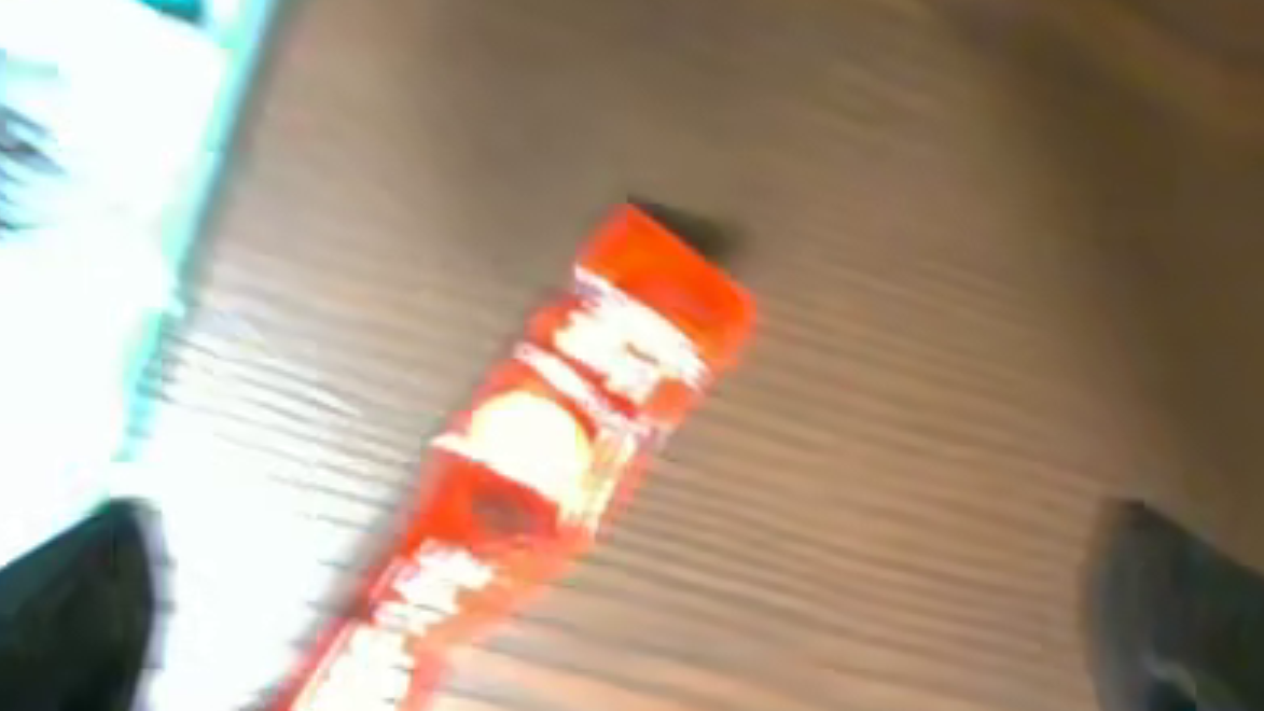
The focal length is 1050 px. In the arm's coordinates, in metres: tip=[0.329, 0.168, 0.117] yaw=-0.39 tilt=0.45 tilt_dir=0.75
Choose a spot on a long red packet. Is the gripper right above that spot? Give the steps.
Long red packet: at (632, 340)
Where the gripper would land: (501, 366)
Gap right in the picture ≈ 0.027 m
Gap up in the picture ≈ 0.005 m
Picture right, in the arm's axes = (cos(yaw), sin(yaw)) = (cos(-0.39), sin(-0.39)) = (0.925, -0.380)
Picture up, in the arm's axes = (-sin(yaw), cos(yaw)) = (0.380, 0.925)
Move = gap right × picture right + gap up × picture up = 0.027 × (0.925, -0.380) + 0.005 × (0.380, 0.925) = (0.027, -0.006) m
Target = tip + move = (0.329, 0.168) + (0.027, -0.006) = (0.356, 0.162) m
Length of the move = √(0.027² + (-0.006)²) = 0.028 m
Lined up (within 0.02 m)? 0.028 ≥ 0.02, so no
